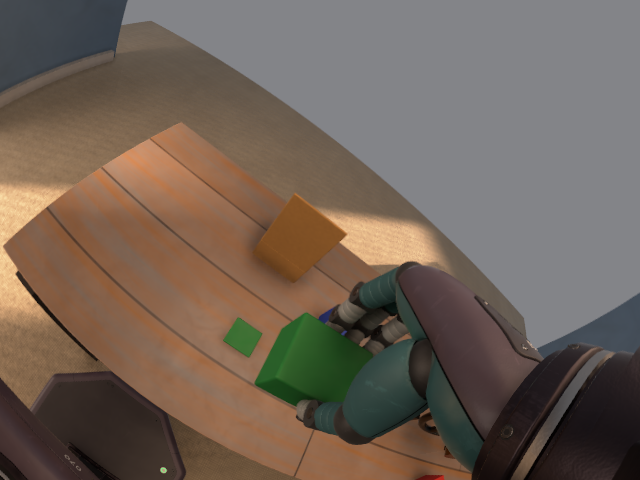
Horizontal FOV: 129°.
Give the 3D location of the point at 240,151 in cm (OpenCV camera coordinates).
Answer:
(-54.9, -61.1, 184.1)

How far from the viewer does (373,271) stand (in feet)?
2.256

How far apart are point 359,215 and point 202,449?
6.053ft

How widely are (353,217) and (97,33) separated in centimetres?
256.7

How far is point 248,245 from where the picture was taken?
533 mm

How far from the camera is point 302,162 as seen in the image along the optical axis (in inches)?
84.69

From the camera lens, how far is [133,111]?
1493 millimetres

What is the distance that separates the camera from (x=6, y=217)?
2.433 feet

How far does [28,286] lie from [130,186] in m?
0.274

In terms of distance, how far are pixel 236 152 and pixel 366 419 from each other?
1.937 metres

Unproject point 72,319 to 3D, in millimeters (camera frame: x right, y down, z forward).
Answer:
(-356, 114, 287)

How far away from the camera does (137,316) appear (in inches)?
13.83

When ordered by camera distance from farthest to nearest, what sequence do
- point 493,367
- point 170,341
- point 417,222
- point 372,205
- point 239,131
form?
point 417,222 → point 372,205 → point 239,131 → point 170,341 → point 493,367

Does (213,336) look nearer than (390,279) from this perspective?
No

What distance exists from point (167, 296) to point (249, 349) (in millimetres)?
155

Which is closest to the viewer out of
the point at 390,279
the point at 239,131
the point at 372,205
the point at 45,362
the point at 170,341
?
the point at 390,279

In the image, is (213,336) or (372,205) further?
(372,205)

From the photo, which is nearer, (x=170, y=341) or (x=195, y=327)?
(x=170, y=341)

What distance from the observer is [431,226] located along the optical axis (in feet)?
9.141

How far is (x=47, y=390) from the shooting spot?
0.469 m

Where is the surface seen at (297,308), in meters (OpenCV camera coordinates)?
(-0.042, 0.128, 0.517)

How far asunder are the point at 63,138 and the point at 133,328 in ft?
5.300

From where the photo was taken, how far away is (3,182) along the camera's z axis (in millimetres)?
773
